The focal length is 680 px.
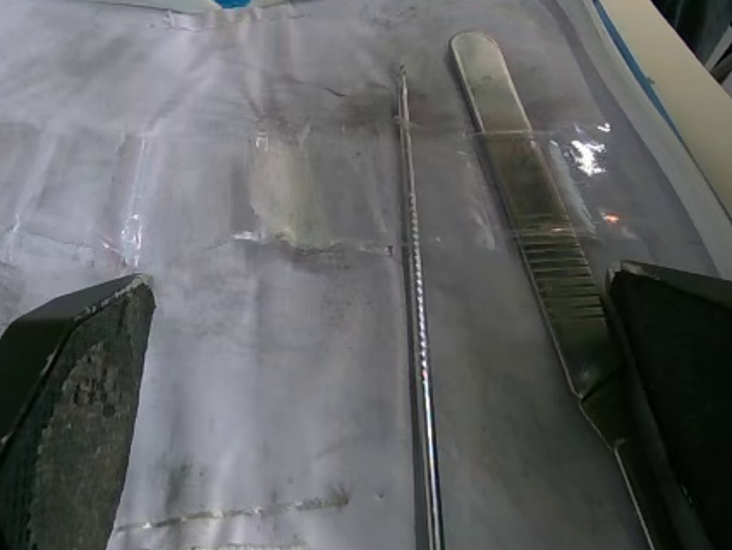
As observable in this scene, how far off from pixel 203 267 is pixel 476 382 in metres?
0.05

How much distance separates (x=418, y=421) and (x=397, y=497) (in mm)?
11

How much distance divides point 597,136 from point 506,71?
1.00 inches

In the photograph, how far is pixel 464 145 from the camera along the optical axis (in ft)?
0.42

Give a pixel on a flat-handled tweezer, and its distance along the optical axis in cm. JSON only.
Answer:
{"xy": [545, 253], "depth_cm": 11.0}

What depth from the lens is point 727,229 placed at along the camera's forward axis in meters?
0.11

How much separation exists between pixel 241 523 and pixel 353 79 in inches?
3.54

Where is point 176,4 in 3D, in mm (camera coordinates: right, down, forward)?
(-46, -65, 155)

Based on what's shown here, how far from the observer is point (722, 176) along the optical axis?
0.12 m

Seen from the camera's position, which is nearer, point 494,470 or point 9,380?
point 9,380

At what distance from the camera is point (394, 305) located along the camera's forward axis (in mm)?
104

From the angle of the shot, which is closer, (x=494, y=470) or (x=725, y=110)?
(x=494, y=470)

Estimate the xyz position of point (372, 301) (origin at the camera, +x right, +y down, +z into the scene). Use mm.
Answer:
(1, 4, 105)

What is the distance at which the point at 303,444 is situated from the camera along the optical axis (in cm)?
9.1

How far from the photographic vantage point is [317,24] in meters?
0.15

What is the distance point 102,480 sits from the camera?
0.08 meters

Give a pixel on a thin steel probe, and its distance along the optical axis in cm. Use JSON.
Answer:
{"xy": [420, 378], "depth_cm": 9.7}

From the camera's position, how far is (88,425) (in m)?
0.07

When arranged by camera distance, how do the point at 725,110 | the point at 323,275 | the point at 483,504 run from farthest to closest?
the point at 725,110, the point at 323,275, the point at 483,504
